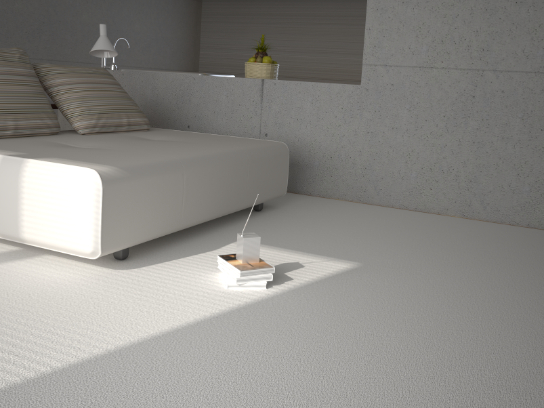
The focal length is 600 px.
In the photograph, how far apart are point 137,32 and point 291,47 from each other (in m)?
2.46

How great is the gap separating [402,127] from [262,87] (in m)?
1.35

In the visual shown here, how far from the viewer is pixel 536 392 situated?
207 cm

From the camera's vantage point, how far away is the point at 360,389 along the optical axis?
2.03 metres

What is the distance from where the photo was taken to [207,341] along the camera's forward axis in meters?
2.33

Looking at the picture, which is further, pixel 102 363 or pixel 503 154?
pixel 503 154

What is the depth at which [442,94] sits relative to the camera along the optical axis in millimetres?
4734

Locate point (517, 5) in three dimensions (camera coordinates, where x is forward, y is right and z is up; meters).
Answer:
(4.38, 1.87, 1.50)

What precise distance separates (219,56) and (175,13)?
3.53 ft

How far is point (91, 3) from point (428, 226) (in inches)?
228

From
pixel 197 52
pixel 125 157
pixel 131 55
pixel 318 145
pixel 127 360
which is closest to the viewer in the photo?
pixel 127 360

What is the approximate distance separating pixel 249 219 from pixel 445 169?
5.53ft

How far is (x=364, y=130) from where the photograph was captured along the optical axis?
5.07m

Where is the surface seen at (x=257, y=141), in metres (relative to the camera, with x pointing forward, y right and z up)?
(4.68, -0.11, 0.49)

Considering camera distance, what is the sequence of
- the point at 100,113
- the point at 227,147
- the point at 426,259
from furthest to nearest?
the point at 100,113 → the point at 227,147 → the point at 426,259

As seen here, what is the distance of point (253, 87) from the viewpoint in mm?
5475

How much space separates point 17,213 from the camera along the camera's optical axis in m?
3.10

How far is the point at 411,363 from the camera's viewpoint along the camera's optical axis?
2.23 meters

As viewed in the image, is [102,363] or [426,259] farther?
[426,259]

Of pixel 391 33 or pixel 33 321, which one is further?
pixel 391 33

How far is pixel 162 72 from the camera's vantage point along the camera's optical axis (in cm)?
591

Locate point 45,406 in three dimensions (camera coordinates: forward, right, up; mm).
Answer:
(1833, -661, -587)

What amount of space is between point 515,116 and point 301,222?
73.2 inches
